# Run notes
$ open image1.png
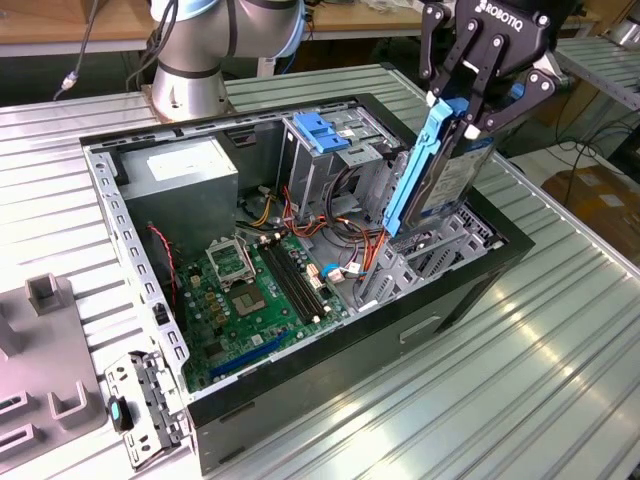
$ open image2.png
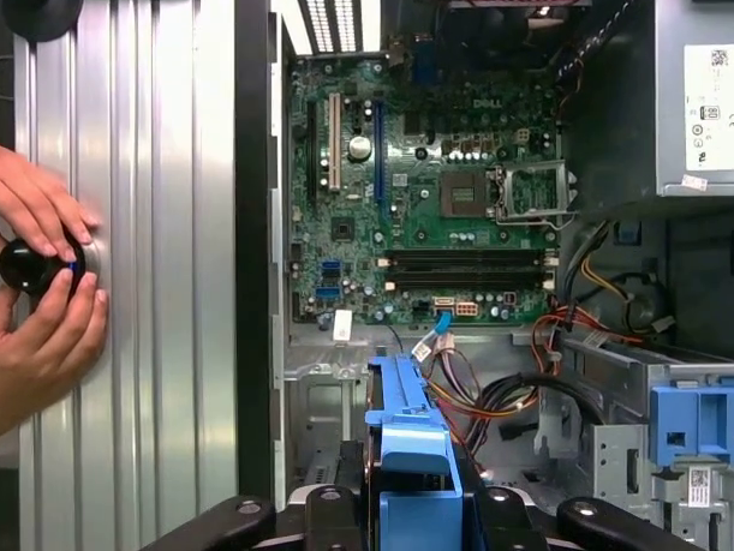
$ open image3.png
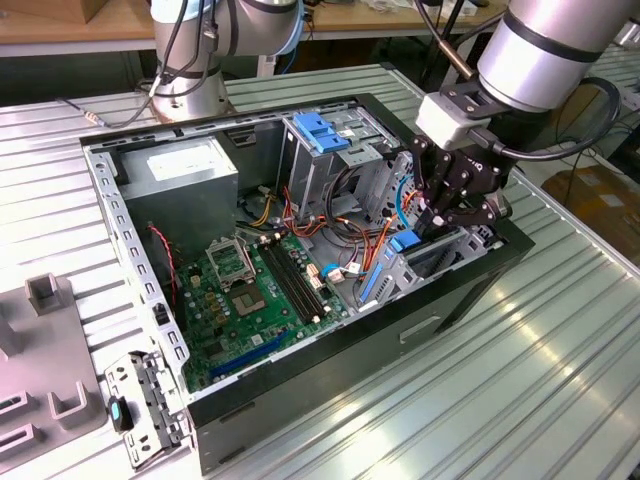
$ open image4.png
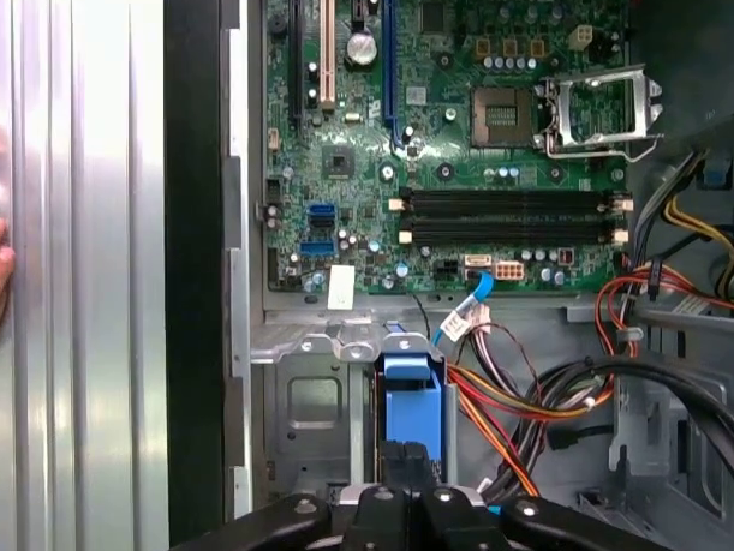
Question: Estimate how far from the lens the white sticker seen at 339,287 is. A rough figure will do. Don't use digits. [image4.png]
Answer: twenty-six centimetres

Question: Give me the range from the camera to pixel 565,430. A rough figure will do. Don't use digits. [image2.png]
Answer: thirty-nine centimetres

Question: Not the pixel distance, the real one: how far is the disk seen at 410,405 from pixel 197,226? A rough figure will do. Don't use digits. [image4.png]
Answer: ten centimetres

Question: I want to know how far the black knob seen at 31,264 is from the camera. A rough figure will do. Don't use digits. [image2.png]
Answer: forty-one centimetres

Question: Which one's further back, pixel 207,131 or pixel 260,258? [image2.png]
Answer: pixel 207,131

